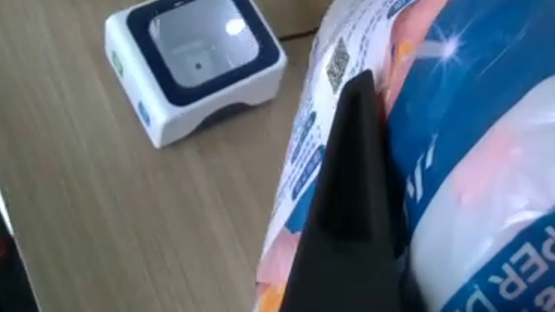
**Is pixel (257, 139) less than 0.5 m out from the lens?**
Yes

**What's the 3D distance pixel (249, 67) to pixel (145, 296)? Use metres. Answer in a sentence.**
The straight-line distance between pixel (249, 67) and pixel (145, 296) is 0.172 m.

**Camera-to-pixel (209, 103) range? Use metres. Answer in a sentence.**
The distance from the camera to pixel (209, 103) is 0.359 m.

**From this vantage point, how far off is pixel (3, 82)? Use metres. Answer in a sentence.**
The z-distance from the camera to pixel (3, 82) is 0.368 m.

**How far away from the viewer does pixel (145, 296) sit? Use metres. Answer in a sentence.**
In this image, the depth of pixel (145, 296) is roughly 0.345 m.

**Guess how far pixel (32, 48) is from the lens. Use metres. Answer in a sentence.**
In camera coordinates, pixel (32, 48) has a depth of 0.381 m.

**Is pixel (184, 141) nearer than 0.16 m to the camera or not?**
No

